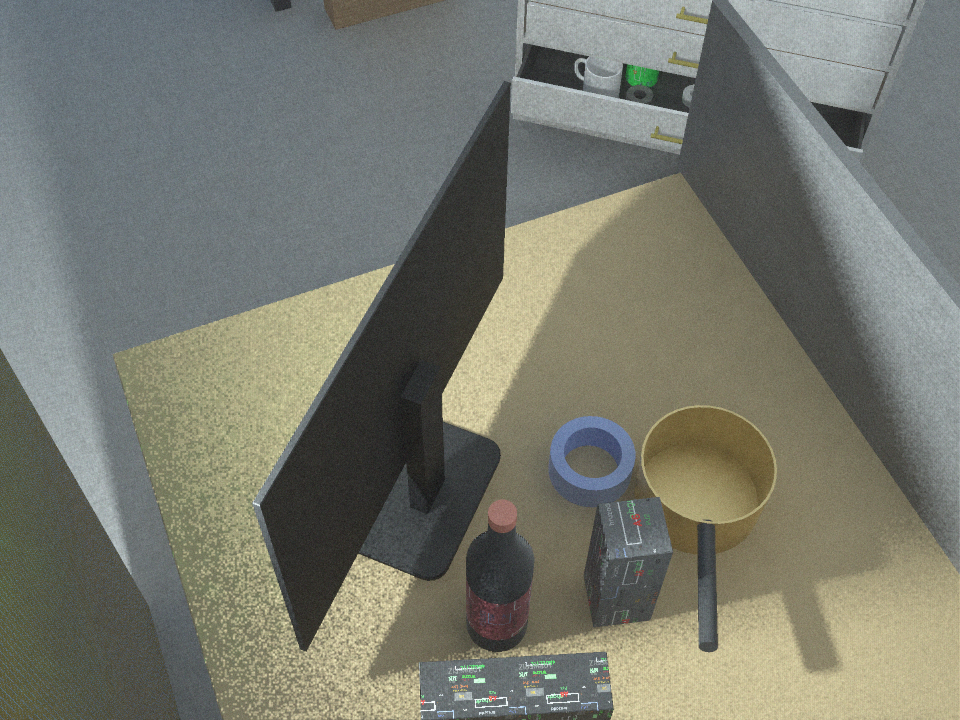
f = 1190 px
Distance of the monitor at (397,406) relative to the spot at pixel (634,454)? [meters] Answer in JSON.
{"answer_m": 0.37}
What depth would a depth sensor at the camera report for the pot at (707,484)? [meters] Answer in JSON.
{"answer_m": 1.58}
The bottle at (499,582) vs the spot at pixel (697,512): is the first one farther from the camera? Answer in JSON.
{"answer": false}
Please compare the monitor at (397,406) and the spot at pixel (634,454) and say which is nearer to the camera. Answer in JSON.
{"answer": "monitor at (397,406)"}
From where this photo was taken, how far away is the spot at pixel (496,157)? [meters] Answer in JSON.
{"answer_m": 1.37}
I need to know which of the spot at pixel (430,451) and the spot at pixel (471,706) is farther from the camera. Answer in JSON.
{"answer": "spot at pixel (430,451)"}
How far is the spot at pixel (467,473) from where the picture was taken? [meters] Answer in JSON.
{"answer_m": 1.58}
